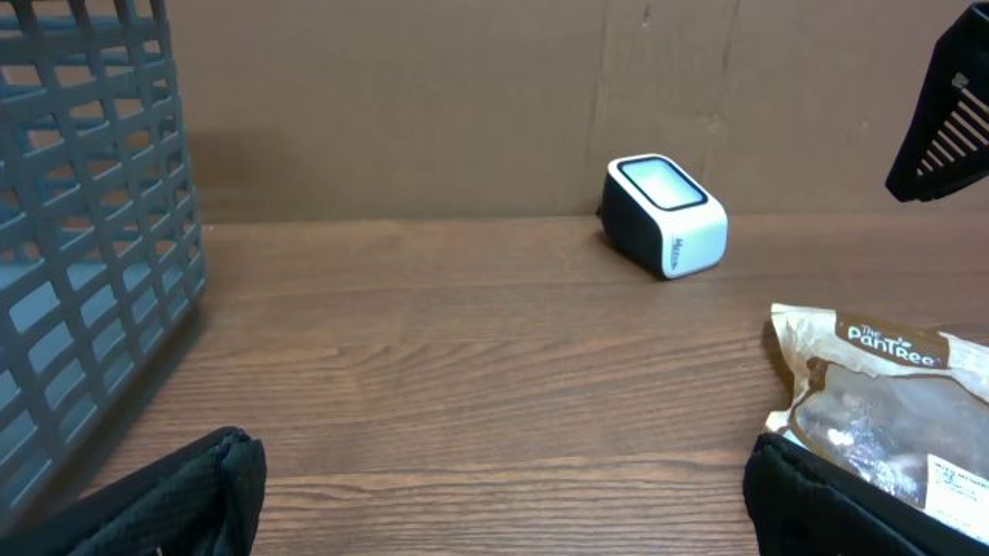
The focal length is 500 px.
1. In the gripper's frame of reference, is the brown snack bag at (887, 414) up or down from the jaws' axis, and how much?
down: 123 millimeters
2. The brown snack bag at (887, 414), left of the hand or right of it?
right
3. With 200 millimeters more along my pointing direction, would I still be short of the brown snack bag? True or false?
false
